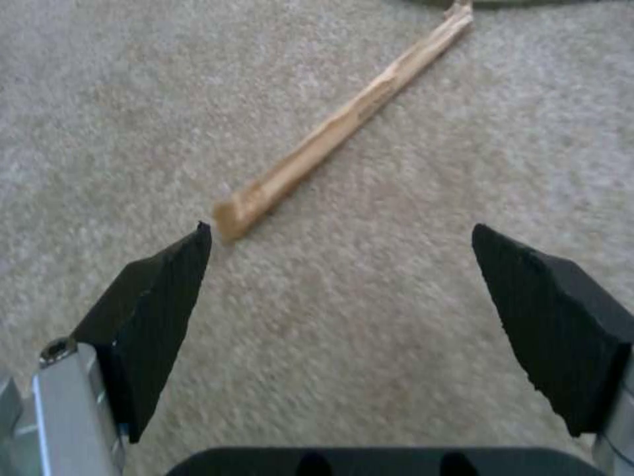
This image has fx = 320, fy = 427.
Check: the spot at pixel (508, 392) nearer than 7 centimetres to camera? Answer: no
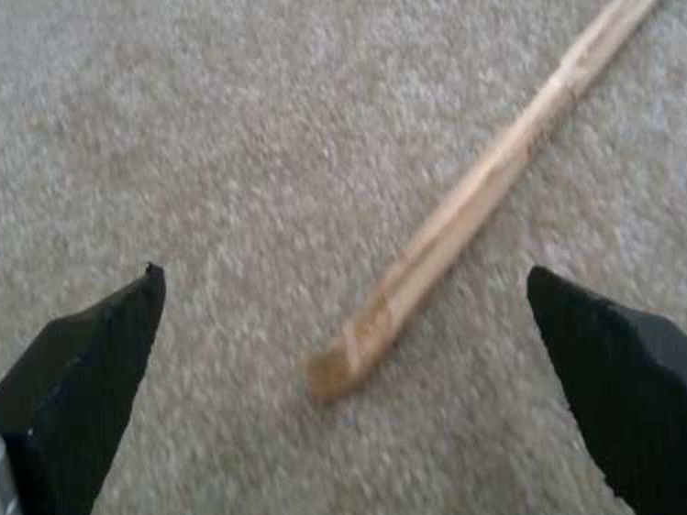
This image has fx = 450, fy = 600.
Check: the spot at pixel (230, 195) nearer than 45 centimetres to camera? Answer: yes
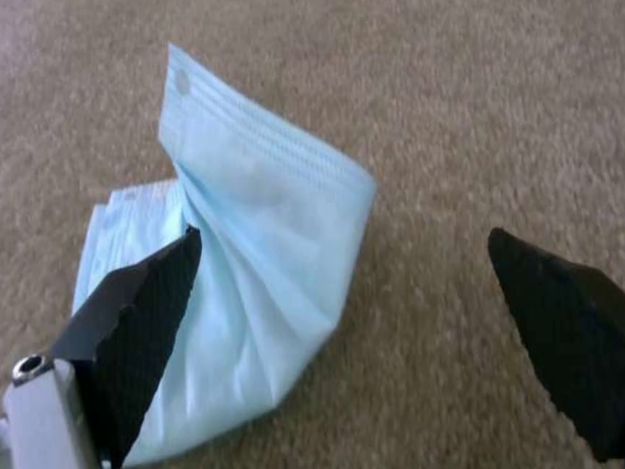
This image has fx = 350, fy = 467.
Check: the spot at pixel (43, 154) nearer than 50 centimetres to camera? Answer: yes
